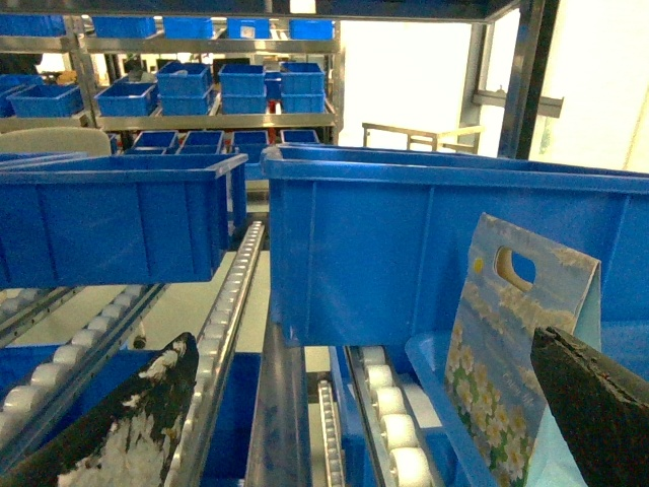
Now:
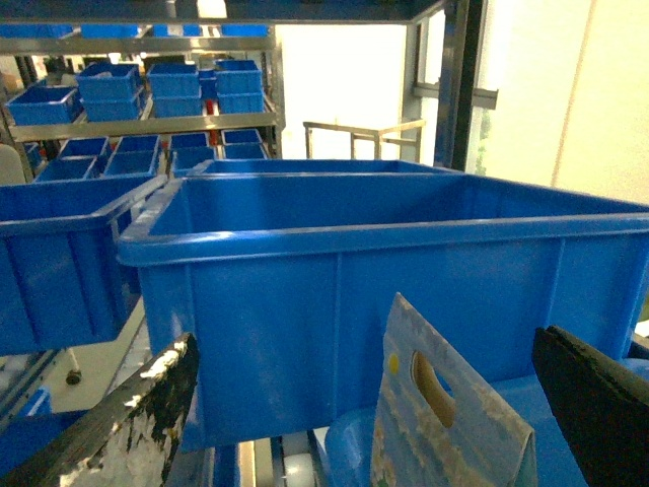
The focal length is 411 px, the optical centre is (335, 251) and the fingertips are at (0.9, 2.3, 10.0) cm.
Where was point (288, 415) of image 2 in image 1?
[376, 326]
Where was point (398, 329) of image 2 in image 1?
[483, 237]
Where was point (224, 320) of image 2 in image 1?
[335, 233]
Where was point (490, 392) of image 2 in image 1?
[566, 249]
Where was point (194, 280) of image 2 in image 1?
[317, 196]
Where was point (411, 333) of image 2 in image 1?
[496, 235]
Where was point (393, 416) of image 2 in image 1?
[474, 310]
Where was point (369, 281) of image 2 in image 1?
[453, 216]
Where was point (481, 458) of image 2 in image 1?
[556, 297]
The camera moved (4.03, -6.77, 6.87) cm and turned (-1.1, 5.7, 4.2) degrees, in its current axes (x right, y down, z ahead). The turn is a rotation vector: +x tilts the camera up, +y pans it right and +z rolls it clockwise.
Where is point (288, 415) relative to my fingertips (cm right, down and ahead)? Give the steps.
In image 1: (376, 326)
Lens distortion: small
With the camera's turn undone = (376, 326) rotated by (1.1, -5.7, -4.2) degrees = (340, 316)
Parallax in y = 316 - 415 = -99 px
Pixels from centre = 316 - 251 = 65 px
Depth = (focal length * move down - pixels from centre * move ahead) / parallax = (411 * (-6.77) - 65 * 6.87) / (-99) = (-2782.47 - 446.55) / (-99) = -3229.02 / (-99) = 32.6 cm
Right of the camera = (x - centre x) * depth / focal length = (288 - 335) * 32.6 / 411 = -3.7 cm
Down from the camera = (y - centre y) * depth / focal length = (415 - 251) * 32.6 / 411 = 13.0 cm
Offset = (right, down, depth) - fingertips = (-3.7, 13.0, 32.6) - (0.9, 2.3, 10.0) = (-4.6, 10.7, 22.6) cm
Between the fingers? no
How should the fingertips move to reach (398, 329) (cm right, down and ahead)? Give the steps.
In image 1: (483, 237)
Lens distortion: small
With the camera's turn undone = (483, 237) rotated by (1.1, -5.7, -4.2) degrees = (437, 221)
Parallax in y = 221 - 329 = -108 px
Pixels from centre = 221 - 251 = -30 px
Depth = (focal length * move down - pixels from centre * move ahead) / parallax = (411 * (-6.77) - (-30) * 6.87) / (-108) = (-2782.47 - (-206.1)) / (-108) = -2576.37 / (-108) = 23.9 cm
Right of the camera = (x - centre x) * depth / focal length = (398 - 335) * 23.9 / 411 = 3.7 cm
Down from the camera = (y - centre y) * depth / focal length = (329 - 251) * 23.9 / 411 = 4.5 cm
Offset = (right, down, depth) - fingertips = (3.7, 4.5, 23.9) - (0.9, 2.3, 10.0) = (2.8, 2.2, 13.9) cm
Between the fingers? no
